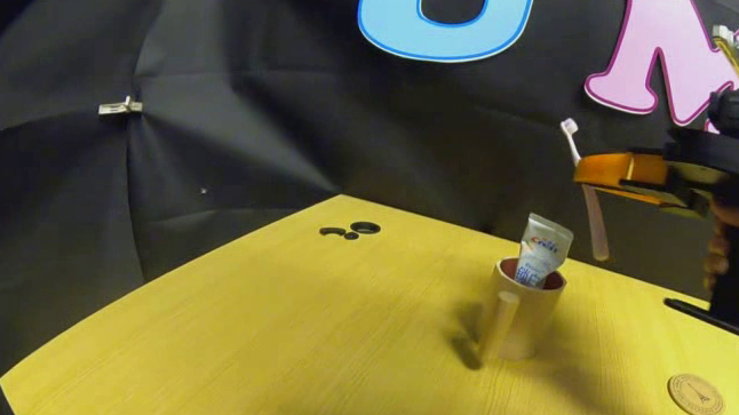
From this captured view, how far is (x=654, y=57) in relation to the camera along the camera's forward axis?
38.8 centimetres

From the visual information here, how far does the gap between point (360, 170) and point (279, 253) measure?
0.283 meters

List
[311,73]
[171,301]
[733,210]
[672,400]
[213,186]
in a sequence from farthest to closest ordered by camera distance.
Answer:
[213,186]
[311,73]
[171,301]
[672,400]
[733,210]

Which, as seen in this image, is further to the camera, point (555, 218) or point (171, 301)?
point (555, 218)

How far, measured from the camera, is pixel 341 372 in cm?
30.3

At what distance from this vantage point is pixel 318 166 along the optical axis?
760 mm

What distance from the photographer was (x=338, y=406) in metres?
0.261

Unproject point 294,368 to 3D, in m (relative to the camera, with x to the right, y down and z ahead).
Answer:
(-0.076, 0.161, 0.302)

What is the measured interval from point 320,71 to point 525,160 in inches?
16.60

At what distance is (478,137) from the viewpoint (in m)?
0.590

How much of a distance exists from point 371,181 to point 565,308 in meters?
0.454

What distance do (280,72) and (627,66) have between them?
2.014ft

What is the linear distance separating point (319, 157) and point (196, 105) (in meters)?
0.304

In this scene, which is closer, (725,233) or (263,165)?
(725,233)

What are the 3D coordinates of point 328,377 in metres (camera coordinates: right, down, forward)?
(-0.043, 0.167, 0.294)

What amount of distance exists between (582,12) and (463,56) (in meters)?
0.208

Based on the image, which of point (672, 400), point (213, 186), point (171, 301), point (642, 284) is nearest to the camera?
point (672, 400)

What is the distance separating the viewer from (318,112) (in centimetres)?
70.4

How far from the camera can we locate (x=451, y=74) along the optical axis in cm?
56.3

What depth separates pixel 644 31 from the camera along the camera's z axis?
1.242 ft

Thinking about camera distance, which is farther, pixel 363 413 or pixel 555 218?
pixel 555 218

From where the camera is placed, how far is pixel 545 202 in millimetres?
578

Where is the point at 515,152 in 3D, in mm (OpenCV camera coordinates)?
(234, -111, 569)
